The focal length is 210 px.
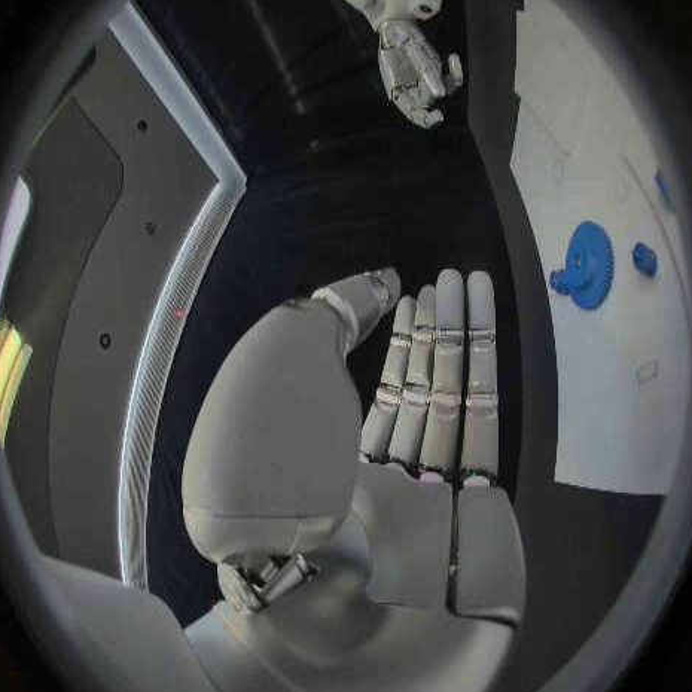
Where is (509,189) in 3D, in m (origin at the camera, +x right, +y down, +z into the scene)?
(0.318, -0.243, 0.277)

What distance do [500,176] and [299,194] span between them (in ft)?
3.499

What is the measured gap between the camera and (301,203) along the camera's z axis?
40.76 inches

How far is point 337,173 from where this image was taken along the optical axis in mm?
998

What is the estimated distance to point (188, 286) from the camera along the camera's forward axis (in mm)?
1205

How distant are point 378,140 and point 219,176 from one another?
123.9 centimetres

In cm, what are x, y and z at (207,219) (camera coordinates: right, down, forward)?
(-106.8, -78.3, 125.7)

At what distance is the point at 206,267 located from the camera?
1300 mm

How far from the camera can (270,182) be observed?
4.271 feet

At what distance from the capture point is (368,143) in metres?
0.982

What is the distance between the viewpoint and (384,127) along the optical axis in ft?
3.078

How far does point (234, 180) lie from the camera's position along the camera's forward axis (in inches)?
52.82

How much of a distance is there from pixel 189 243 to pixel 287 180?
0.813m

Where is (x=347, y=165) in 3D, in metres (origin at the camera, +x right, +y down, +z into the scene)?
(0.009, -0.809, 0.983)

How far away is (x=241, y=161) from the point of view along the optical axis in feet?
4.326
